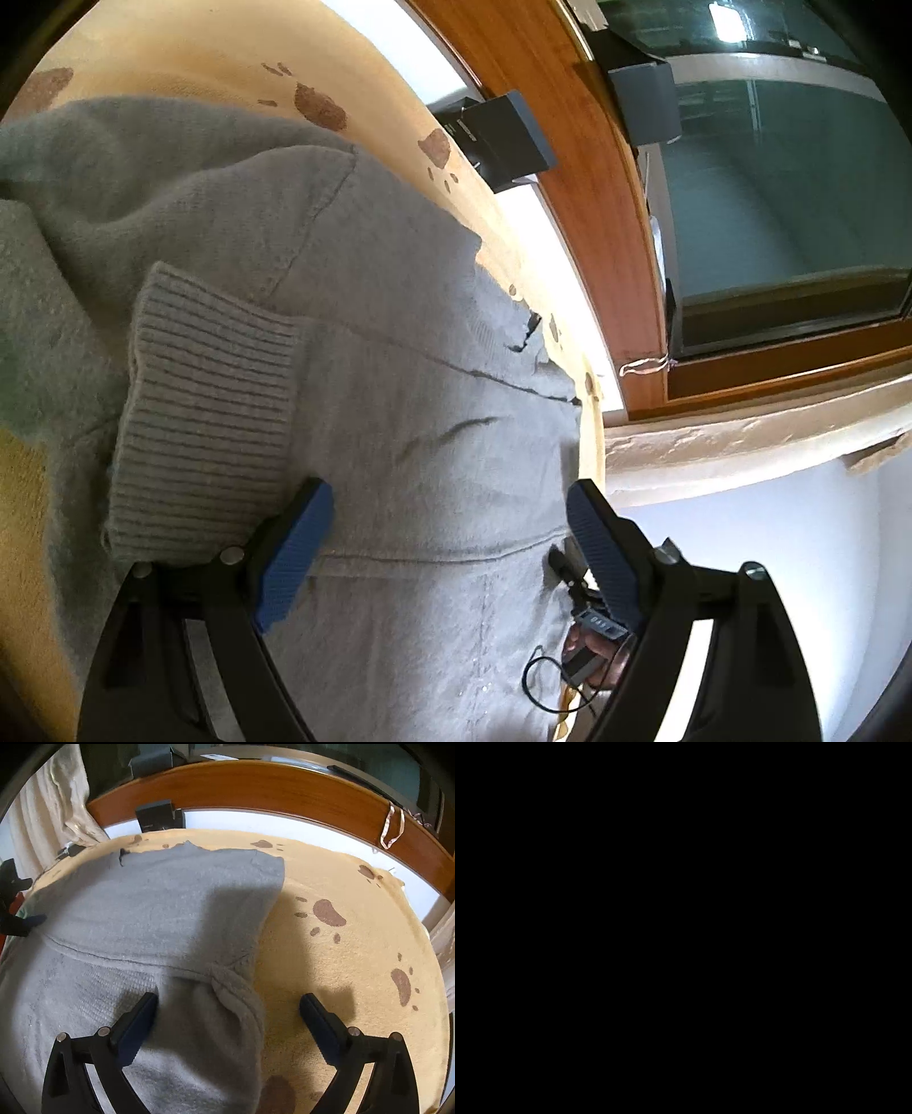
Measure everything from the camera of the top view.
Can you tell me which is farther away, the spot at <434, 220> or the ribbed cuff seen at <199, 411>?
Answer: The spot at <434, 220>
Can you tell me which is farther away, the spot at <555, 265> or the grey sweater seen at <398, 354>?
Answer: The spot at <555, 265>
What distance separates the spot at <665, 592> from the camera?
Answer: Approximately 5.7 centimetres
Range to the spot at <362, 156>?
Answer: Approximately 13.8 centimetres
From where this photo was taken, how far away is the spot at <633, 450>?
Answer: Approximately 84.7 centimetres
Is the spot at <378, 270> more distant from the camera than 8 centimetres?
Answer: Yes
